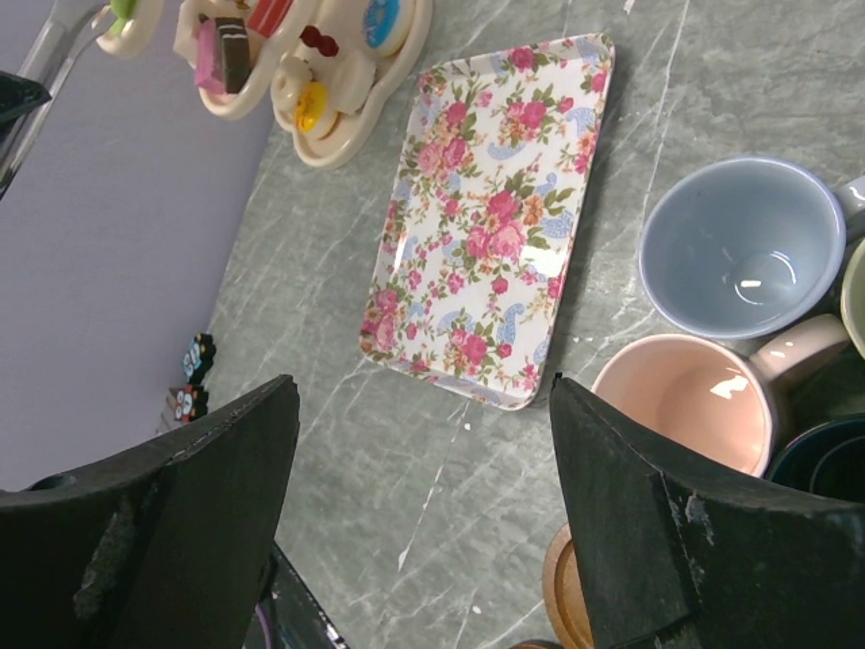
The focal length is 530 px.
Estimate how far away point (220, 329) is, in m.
0.779
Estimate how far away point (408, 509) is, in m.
0.481
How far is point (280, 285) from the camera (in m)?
0.683
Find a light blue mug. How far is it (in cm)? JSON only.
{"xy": [744, 244], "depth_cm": 29.0}
